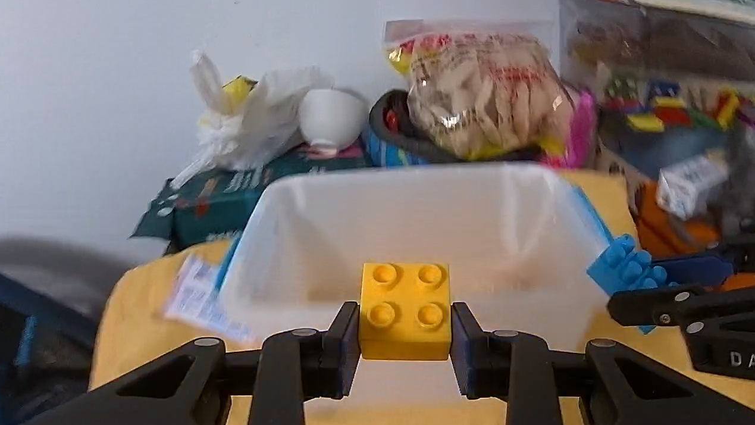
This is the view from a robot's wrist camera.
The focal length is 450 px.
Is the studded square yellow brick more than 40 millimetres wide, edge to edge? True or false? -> false
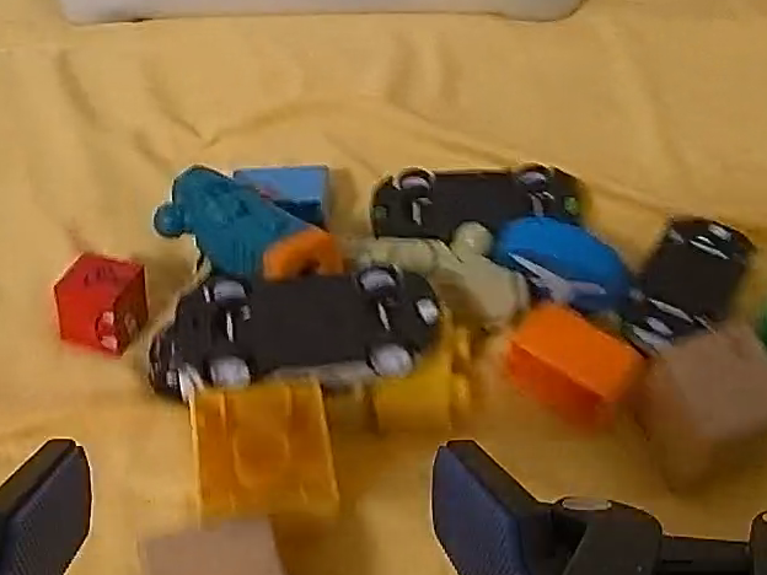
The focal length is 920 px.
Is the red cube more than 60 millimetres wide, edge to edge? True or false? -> false
